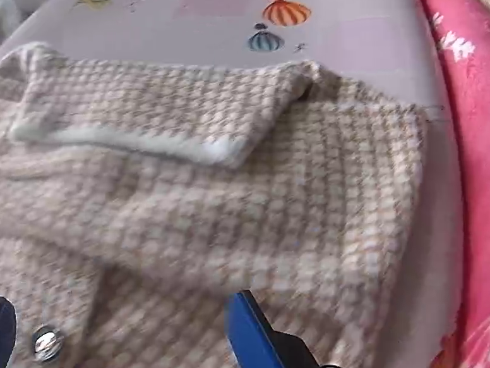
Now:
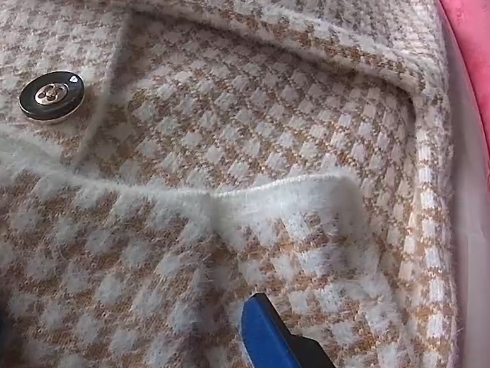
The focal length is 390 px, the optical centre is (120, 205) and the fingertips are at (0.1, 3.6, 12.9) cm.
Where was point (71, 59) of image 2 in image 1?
[62, 309]
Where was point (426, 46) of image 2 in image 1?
[379, 233]
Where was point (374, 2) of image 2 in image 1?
[339, 180]
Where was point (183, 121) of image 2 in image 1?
[132, 355]
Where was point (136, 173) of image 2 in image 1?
out of view
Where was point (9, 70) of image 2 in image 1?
[26, 315]
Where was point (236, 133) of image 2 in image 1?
[170, 361]
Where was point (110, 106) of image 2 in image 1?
[83, 348]
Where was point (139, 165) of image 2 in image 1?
out of view
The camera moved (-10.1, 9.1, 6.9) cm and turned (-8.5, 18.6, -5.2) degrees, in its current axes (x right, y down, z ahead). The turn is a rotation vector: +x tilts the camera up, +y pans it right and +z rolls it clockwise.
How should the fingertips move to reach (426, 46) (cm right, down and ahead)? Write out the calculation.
In image 1: (379, 233)
Lens distortion: too large to triangulate
Depth: about 16.5 cm
Right of the camera: about 18.4 cm
Down from the camera: about -9.5 cm
From the fingertips = (right, down, depth) - fingertips = (18.4, -9.5, 16.5) - (0.1, 3.6, 12.9) = (18.3, -13.1, 3.6) cm
Between the fingers? no
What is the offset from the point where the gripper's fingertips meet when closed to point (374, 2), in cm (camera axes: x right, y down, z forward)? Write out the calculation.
In image 1: (339, 180)
Lens distortion: too large to triangulate
Depth: about 19.2 cm
Right of the camera: about 17.0 cm
Down from the camera: about -13.5 cm
From the fingertips = (right, down, depth) - fingertips = (17.0, -13.5, 19.2) - (0.1, 3.6, 12.9) = (16.9, -17.1, 6.3) cm
Between the fingers? no
